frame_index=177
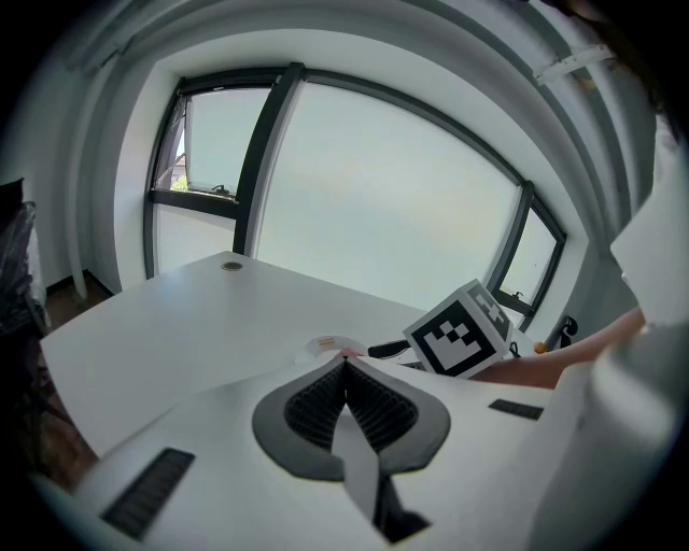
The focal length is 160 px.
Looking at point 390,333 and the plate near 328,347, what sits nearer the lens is the plate near 328,347.
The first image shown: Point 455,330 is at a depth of 109 mm.
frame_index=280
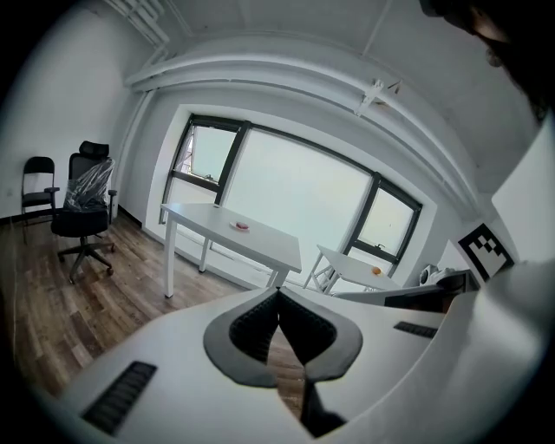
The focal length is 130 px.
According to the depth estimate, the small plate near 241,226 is 819 mm from the camera.
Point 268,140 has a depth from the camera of 1425 mm.
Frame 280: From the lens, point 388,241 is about 1467 mm away.
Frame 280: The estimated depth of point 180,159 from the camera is 1544 mm.
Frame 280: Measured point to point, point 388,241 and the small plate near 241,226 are 1885 mm apart.
